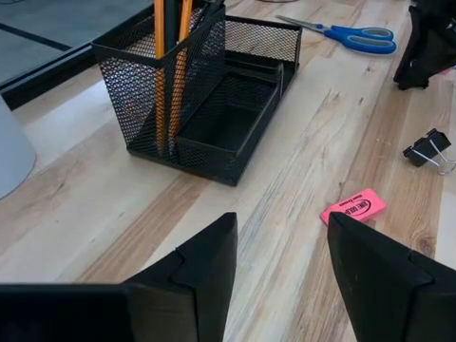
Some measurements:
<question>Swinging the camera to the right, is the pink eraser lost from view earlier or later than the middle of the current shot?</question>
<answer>later</answer>
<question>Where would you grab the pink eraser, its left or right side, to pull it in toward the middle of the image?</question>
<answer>left</answer>
